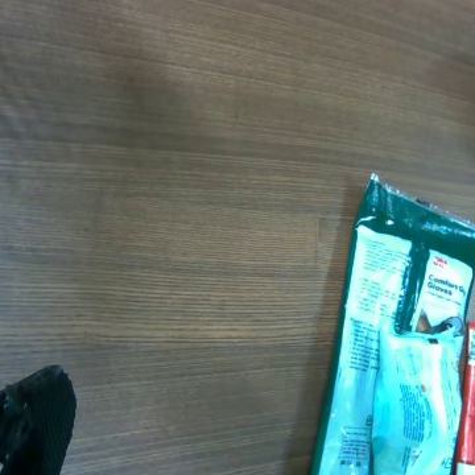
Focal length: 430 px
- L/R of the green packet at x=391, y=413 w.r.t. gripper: right
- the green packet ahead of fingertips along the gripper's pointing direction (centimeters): 15.6
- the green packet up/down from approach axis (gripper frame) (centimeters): down by 18.3
